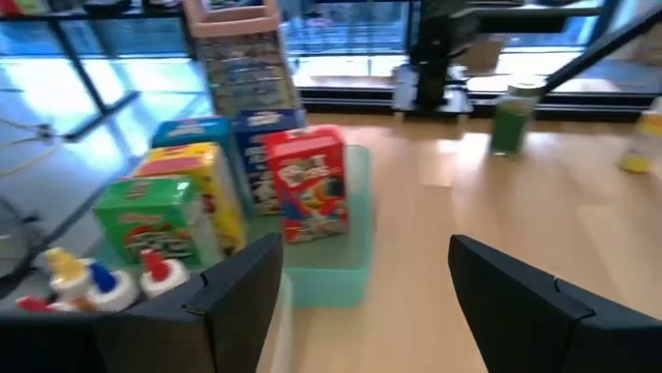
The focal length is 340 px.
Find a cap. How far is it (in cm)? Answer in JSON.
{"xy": [155, 265], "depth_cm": 23.1}
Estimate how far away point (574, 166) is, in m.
0.462
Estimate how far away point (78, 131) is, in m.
2.374
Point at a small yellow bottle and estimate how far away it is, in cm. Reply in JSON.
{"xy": [644, 146], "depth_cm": 42.2}
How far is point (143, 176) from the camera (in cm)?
28.5
